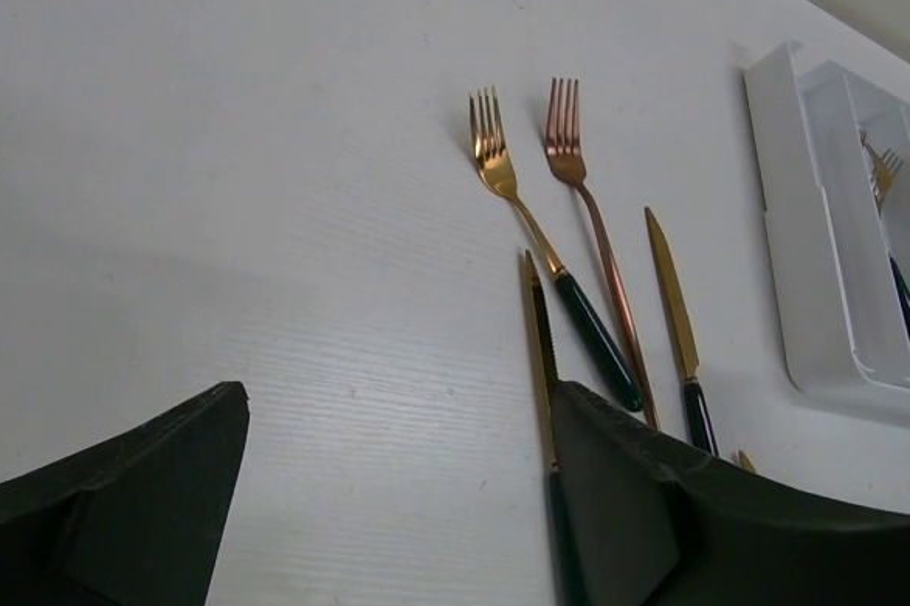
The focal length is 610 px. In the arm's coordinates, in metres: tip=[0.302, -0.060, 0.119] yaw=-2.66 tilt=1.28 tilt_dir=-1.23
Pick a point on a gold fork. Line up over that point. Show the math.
Gold fork: pixel (492, 155)
Spot straight below the gripper: (285, 455)
Offset right in the picture ~ 0.099 m
Offset up in the picture ~ 0.167 m
Picture right, in the arm's axes = (cos(yaw), sin(yaw)) = (cos(-2.66), sin(-2.66)) = (-0.886, -0.463)
Picture up, in the arm's axes = (-sin(yaw), cos(yaw)) = (0.463, -0.886)
Move = offset right * picture right + offset up * picture up = 0.099 * (-0.886, -0.463) + 0.167 * (0.463, -0.886) = (-0.010, -0.194) m
Goal = tip + move = (0.302, -0.060) + (-0.010, -0.194) = (0.292, -0.254) m
Length of the move = sqrt((-0.010)**2 + (-0.194)**2) = 0.194 m
Already lined up (within 0.02 m)? 0.194 >= 0.02, so no
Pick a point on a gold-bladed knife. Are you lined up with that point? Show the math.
Gold-bladed knife: pixel (543, 351)
Spot straight below the gripper: (285, 455)
Offset right in the picture ~ 0.128 m
Offset up in the picture ~ 0.062 m
Picture right, in the arm's axes = (cos(yaw), sin(yaw)) = (cos(-2.66), sin(-2.66)) = (-0.886, -0.463)
Picture up, in the arm's axes = (-sin(yaw), cos(yaw)) = (0.463, -0.886)
Move = offset right * picture right + offset up * picture up = 0.128 * (-0.886, -0.463) + 0.062 * (0.463, -0.886) = (-0.085, -0.114) m
Goal = tip + move = (0.302, -0.060) + (-0.085, -0.114) = (0.217, -0.174) m
Length of the move = sqrt((-0.085)**2 + (-0.114)**2) = 0.142 m
Lined up (within 0.02 m)? 0.142 >= 0.02, so no
